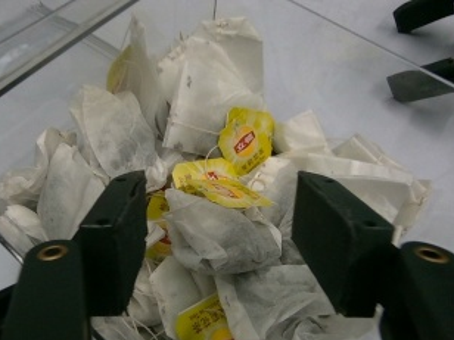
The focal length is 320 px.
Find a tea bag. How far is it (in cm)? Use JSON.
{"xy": [223, 243], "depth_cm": 11.5}
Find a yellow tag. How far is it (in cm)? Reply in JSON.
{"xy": [245, 144], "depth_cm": 16.3}
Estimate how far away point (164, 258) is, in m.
0.130
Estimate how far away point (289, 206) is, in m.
0.150
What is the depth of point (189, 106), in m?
0.146
